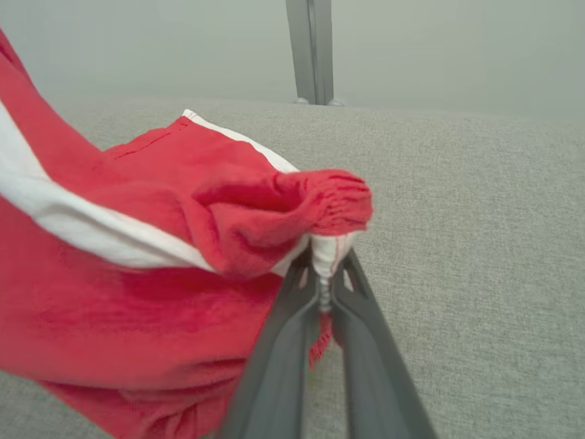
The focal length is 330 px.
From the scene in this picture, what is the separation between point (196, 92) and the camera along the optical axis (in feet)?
2.417

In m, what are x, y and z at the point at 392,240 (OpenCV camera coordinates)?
(0.063, 0.013, 0.208)

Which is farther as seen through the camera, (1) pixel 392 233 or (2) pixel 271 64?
(2) pixel 271 64

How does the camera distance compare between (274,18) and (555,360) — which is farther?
(274,18)

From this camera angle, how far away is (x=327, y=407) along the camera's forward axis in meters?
0.147

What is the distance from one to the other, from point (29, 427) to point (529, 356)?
9.40 inches

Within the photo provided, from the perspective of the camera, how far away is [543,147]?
10.72 inches

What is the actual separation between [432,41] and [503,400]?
572 millimetres

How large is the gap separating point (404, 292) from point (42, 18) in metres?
0.923

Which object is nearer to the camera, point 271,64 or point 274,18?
point 274,18

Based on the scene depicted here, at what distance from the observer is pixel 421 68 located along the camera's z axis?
1.896 feet

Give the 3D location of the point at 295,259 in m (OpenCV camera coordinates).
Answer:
(0.001, 0.011, 0.095)

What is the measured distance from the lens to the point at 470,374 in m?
0.148

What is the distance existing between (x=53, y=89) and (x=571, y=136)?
3.394ft

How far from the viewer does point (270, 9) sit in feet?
1.914

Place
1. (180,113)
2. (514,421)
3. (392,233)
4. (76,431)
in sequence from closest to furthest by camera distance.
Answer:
(514,421)
(76,431)
(392,233)
(180,113)

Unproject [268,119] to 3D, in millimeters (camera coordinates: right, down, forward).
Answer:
(-25, -103, 349)

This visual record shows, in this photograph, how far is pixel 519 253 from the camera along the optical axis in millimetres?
192

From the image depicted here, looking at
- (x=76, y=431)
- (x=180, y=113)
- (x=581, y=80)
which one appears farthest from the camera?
(x=581, y=80)

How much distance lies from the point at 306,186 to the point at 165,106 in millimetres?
371

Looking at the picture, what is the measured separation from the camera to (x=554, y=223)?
0.206 meters

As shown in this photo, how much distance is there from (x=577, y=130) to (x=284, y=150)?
0.270 metres

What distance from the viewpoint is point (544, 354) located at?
5.90 inches
